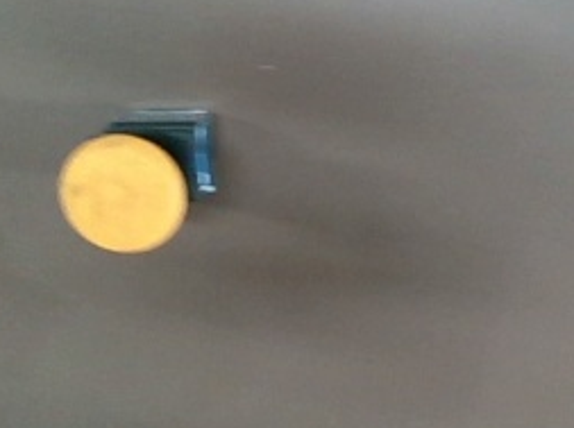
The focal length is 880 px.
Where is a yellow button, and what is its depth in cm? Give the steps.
Location: (123, 191)
Opposite edges: (60, 193), (187, 193)
Size in the image = 187 − 60 = 127 px
Real size ≈ 4.0 cm
Depth = focal length × real size / size in the image = 880 × 4.0 / 127 = 27.7 cm
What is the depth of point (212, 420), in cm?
38.7
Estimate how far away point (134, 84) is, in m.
0.349
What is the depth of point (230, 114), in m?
0.354
